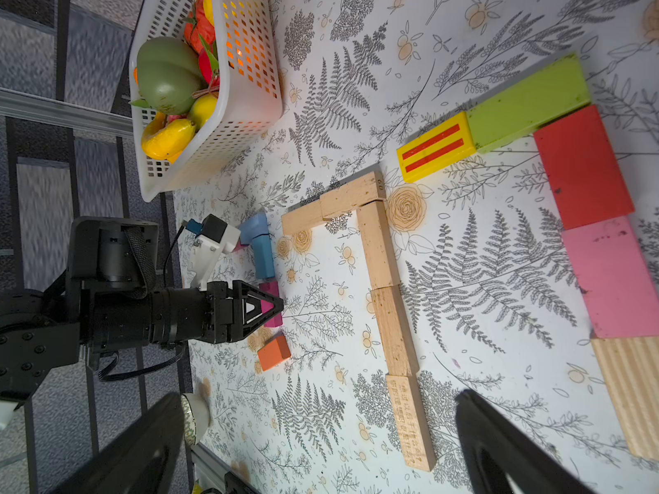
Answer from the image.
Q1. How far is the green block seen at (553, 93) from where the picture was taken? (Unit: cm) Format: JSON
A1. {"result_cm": 16.8}

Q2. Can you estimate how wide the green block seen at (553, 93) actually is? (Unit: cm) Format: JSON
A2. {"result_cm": 3.2}

